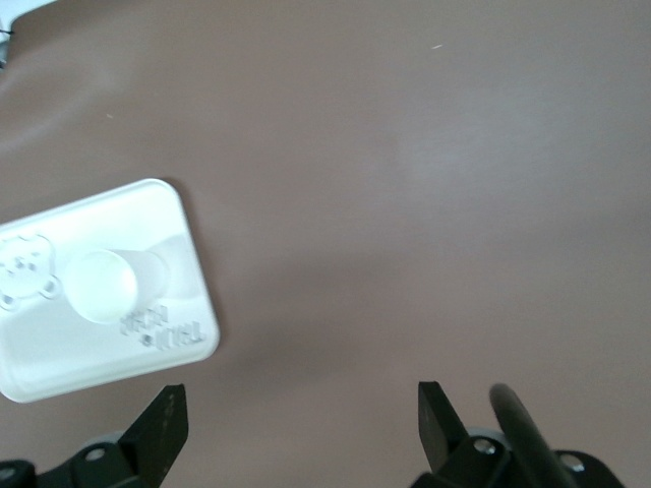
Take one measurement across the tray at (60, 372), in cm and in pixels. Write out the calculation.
Physical size: about 22.4 cm
Edge pixels: (70, 203), (114, 380)
Size in pixels = sqrt((114 - 70)^2 + (380 - 203)^2) = 182 px
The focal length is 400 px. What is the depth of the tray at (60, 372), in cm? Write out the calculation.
Distance from the camera = focal length * physical size / size in pixels = 400 * 22.4 / 182 = 49.2 cm
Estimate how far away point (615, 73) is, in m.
0.389
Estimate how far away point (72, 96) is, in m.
0.464
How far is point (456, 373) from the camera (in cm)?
43.5
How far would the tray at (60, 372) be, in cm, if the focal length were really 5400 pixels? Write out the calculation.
Distance from the camera = focal length * physical size / size in pixels = 5400 * 22.4 / 182 = 664.6 cm
